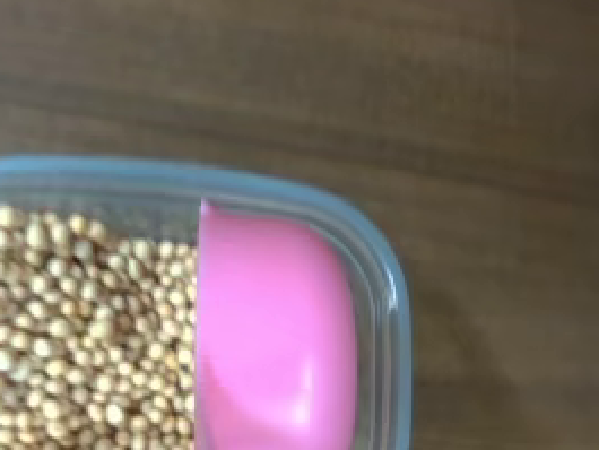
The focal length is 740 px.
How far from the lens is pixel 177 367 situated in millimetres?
244

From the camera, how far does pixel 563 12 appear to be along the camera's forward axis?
14.93 inches

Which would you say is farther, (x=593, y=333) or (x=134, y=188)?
(x=593, y=333)

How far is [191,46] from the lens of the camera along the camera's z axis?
327mm

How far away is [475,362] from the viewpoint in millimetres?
311

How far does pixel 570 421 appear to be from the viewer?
31.2 cm

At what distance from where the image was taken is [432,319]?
0.313 metres

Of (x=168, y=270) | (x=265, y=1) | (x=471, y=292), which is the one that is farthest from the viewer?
(x=265, y=1)

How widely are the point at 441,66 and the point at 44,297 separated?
0.216 m

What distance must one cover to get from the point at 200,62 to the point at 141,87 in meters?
0.029

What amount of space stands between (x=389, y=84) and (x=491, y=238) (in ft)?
0.272

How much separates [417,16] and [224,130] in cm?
11.1

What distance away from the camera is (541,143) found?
352 mm

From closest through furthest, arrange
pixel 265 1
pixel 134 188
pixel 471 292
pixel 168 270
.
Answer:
pixel 134 188, pixel 168 270, pixel 471 292, pixel 265 1

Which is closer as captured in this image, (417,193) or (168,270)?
(168,270)

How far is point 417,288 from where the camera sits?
31.5cm

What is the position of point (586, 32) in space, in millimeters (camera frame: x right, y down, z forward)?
(138, -92, 379)

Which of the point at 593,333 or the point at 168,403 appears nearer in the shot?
the point at 168,403

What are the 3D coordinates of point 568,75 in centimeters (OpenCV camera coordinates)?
(12.6, -7.0, 36.8)

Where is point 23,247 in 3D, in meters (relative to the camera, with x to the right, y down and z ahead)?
(-0.088, 0.007, 0.225)

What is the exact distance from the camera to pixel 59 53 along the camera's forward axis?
1.023 ft

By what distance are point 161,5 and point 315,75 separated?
7.5cm

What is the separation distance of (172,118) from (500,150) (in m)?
0.149
